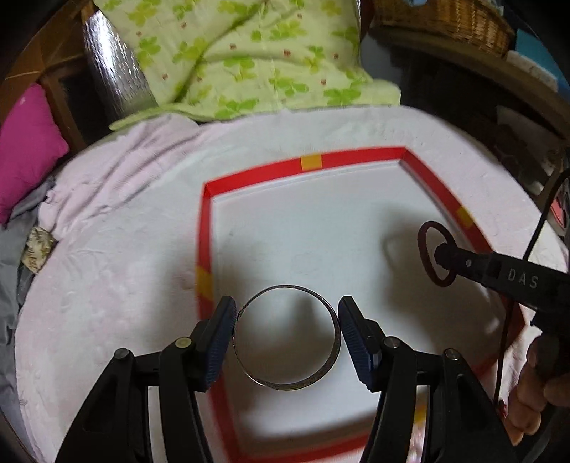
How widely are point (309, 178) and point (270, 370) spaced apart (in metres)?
0.20

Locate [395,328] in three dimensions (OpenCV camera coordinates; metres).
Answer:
(0.085, 0.065, 0.144)

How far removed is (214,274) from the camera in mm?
183

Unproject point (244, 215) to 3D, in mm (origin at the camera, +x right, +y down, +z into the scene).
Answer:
(-42, -30, 223)

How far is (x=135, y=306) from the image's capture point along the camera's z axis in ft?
0.60

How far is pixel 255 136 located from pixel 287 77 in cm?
30.2

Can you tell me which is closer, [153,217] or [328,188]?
[328,188]

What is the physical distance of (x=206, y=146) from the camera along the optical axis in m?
0.37

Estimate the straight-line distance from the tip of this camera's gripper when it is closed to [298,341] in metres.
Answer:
0.04

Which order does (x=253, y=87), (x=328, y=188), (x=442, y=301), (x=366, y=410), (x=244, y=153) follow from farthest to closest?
(x=253, y=87) → (x=244, y=153) → (x=328, y=188) → (x=442, y=301) → (x=366, y=410)

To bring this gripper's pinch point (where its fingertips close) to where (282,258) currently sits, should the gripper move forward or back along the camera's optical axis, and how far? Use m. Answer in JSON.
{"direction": "forward", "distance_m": 0.059}

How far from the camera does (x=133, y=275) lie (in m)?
0.20

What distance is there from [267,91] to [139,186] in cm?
39.1

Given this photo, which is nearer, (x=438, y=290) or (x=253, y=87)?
(x=438, y=290)

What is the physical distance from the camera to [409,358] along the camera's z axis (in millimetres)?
62

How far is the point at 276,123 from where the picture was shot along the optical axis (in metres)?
0.38

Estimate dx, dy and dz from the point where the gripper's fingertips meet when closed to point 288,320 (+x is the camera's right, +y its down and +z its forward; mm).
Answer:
(3, 22, 27)

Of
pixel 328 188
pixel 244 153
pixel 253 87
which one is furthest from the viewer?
pixel 253 87

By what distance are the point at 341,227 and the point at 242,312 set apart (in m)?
0.12

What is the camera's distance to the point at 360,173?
0.810 feet

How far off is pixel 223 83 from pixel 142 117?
0.25 m

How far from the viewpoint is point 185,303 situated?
18.1 cm

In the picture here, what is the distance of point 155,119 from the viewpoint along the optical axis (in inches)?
13.27

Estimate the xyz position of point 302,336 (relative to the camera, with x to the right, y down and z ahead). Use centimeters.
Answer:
(1.3, 6.7, 15.0)

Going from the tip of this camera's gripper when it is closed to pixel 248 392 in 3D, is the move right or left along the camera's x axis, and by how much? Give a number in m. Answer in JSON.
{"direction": "left", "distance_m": 0.026}

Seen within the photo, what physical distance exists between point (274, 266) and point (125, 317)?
0.551 feet
